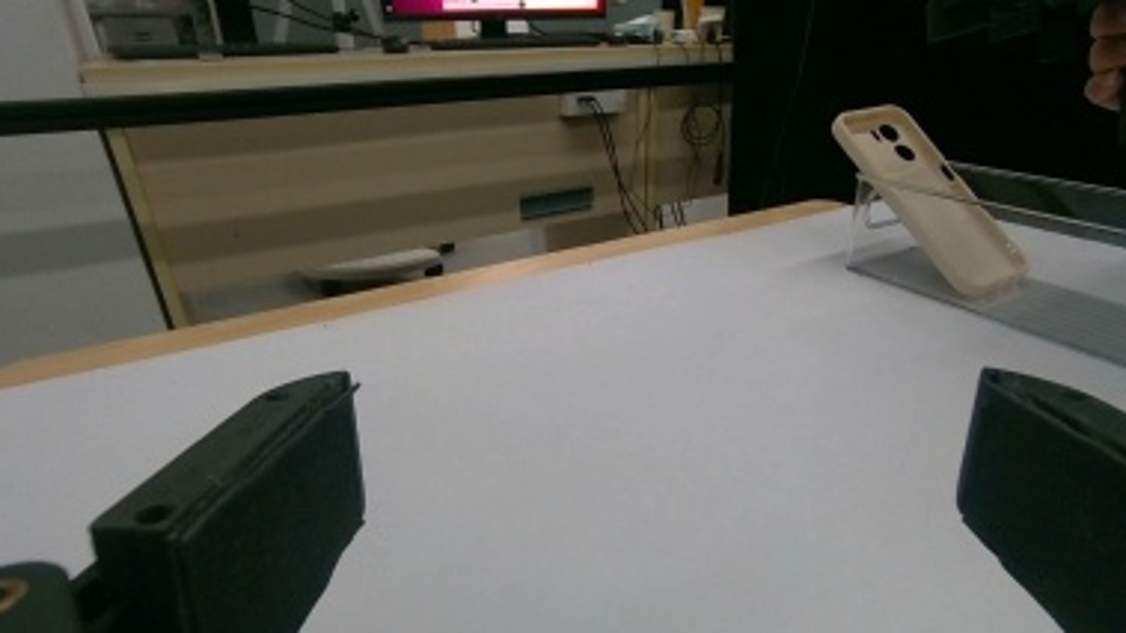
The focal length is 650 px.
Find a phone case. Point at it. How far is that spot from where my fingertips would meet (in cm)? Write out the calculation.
Where the fingertips would meet: at (644, 399), depth ≈ 11.4 cm
Phone case: at (967, 245), depth ≈ 45.9 cm
Forward = object depth - fingertip depth = 45.9 - 11.4 = 34.5 cm
Right of the fingertips ≈ 26.0 cm
Down from the fingertips ≈ -8.7 cm
Total distance = sqrt(forward^2 + right^2 + down^2) = sqrt(34.5^2 + 26.0^2 + (-8.7)^2) = 44.1 cm
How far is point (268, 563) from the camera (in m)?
0.070
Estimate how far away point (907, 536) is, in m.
0.240
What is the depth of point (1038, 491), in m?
0.079
